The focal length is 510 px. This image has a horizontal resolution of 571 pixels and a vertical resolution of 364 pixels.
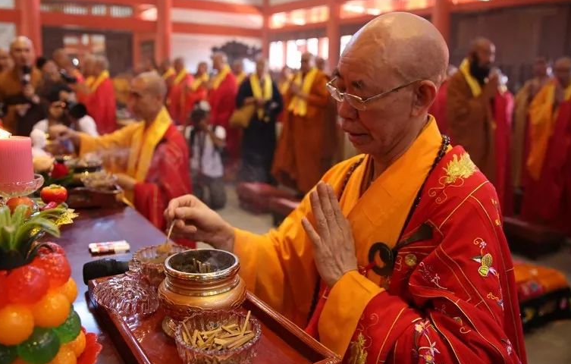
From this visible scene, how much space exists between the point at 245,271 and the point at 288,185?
5.88 meters

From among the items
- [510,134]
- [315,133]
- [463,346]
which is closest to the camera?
[463,346]

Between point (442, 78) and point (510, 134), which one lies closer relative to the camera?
point (442, 78)

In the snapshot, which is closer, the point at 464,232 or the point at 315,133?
the point at 464,232

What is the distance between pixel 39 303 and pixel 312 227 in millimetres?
690

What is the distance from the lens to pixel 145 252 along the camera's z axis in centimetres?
124

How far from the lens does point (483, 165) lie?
4916mm

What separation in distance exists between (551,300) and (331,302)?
2.58 m

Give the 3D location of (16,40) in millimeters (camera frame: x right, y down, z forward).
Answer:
(-2069, -1087, 3883)

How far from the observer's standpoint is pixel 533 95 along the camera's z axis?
5.67 meters

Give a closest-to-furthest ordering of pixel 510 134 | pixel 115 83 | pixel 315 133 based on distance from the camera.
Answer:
pixel 510 134
pixel 315 133
pixel 115 83

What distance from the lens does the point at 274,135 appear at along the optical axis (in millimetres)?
7507

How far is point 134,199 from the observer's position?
290cm

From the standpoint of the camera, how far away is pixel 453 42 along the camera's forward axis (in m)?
7.67

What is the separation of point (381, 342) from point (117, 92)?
346 inches

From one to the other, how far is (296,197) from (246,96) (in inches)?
94.1

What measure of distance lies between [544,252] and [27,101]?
4363 mm

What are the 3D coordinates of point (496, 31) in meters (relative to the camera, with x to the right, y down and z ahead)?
(2.97, -2.12, 7.20)

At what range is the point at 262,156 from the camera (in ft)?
24.5

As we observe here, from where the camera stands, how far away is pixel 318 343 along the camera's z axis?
3.15 ft

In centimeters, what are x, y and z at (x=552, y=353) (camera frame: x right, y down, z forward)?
(148, 95, 290)

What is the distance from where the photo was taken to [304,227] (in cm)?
124
